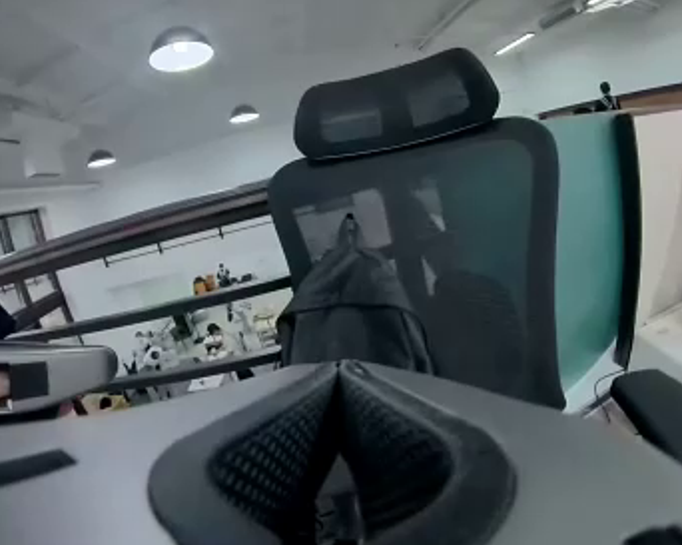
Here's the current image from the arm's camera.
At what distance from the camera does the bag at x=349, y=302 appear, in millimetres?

The bag at x=349, y=302 sits about 401 mm away.

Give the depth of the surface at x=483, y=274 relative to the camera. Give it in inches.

About 18.5 in from the camera.

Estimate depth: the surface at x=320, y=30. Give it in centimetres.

Its depth is about 362.6 cm.

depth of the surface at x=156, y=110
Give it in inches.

That's 162.7 in.

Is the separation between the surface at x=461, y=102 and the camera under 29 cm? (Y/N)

N.

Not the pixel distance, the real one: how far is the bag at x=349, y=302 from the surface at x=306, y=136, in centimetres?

About 30.3 cm, straight-line.

